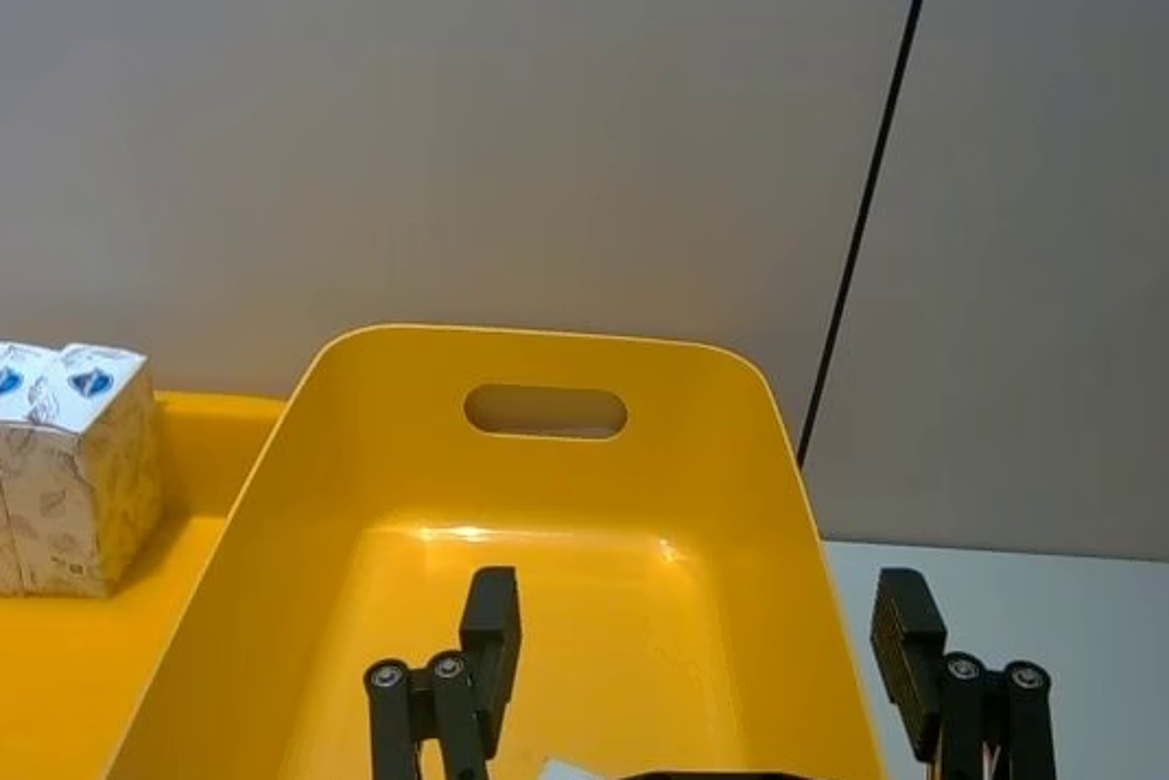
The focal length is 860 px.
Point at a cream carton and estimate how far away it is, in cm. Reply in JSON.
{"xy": [77, 455], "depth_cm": 34.2}
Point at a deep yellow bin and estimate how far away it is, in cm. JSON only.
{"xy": [682, 647], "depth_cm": 41.3}
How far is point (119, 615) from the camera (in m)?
0.387
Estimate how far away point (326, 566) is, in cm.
38.6
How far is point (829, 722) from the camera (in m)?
0.276
